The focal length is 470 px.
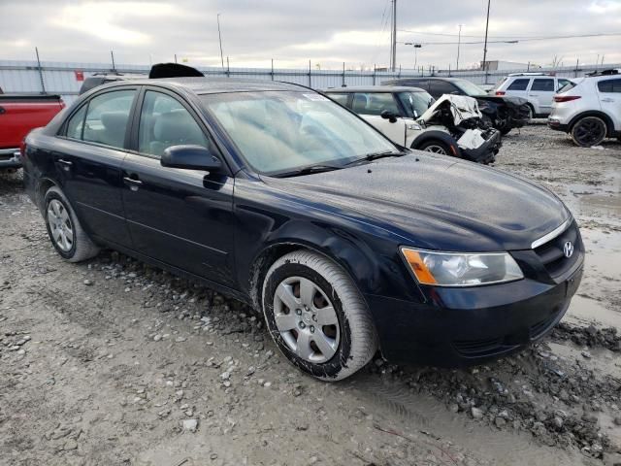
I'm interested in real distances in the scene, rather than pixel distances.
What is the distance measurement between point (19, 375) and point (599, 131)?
1244cm

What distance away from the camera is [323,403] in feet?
7.90

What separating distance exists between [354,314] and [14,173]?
820 cm

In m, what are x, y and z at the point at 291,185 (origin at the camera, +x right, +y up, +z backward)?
(-0.10, 0.25, -2.56)

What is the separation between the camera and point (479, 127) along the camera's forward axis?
8.18 metres

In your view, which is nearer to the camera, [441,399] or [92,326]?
[441,399]

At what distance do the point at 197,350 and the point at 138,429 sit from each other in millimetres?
683

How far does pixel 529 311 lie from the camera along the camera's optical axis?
83.4 inches

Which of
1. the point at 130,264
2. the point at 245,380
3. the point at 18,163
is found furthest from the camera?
the point at 18,163

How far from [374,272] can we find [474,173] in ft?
4.24

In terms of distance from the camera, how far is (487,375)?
259 centimetres

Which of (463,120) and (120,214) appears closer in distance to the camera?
(120,214)

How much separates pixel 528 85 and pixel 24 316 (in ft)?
56.5

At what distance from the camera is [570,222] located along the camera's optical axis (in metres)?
2.64

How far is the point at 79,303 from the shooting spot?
3.52 meters

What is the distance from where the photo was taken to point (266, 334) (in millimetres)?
3041

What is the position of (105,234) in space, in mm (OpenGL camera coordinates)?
(-1609, -11, -3703)

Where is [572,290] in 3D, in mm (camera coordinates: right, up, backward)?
(1338, -294, -2408)

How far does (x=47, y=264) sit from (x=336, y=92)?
6494 mm

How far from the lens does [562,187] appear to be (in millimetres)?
7180

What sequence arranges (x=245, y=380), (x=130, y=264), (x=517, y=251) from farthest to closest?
(x=130, y=264)
(x=245, y=380)
(x=517, y=251)

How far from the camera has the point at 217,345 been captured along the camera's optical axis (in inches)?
116

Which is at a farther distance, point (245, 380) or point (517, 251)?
point (245, 380)
